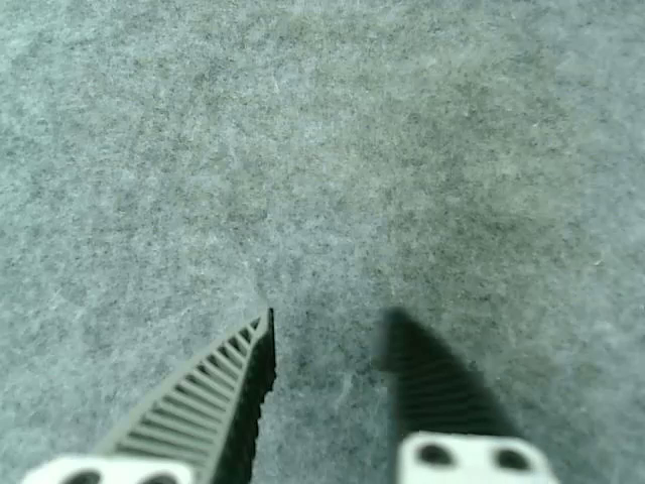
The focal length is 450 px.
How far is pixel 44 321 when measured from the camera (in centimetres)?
15.2

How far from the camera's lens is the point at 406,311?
0.15 meters

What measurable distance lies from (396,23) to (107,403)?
178 millimetres

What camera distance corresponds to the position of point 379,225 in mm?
163

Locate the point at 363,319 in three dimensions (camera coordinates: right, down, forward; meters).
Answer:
(0.014, 0.026, 0.153)

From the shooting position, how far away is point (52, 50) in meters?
0.18

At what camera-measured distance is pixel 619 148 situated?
17.2 cm

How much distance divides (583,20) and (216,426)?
0.21 m

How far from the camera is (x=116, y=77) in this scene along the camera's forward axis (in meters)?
0.18

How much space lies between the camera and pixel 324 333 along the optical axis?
0.15 m

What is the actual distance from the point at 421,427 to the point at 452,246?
88 millimetres

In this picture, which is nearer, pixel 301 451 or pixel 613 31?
pixel 301 451

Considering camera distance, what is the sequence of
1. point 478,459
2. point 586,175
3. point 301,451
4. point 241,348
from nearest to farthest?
point 478,459, point 241,348, point 301,451, point 586,175

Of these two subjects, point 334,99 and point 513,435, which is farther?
point 334,99

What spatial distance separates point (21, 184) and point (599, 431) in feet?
0.70

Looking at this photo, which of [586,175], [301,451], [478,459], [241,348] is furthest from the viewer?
[586,175]

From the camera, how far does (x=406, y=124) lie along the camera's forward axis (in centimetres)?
17.5

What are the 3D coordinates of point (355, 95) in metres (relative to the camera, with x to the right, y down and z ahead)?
(0.013, -0.058, 0.178)

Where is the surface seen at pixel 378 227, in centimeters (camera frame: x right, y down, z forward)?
(2.0, -0.6, 16.3)

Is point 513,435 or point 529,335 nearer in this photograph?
point 513,435

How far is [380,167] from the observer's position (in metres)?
0.17

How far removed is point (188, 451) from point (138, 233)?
10.1 cm

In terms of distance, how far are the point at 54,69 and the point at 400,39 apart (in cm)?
13.8
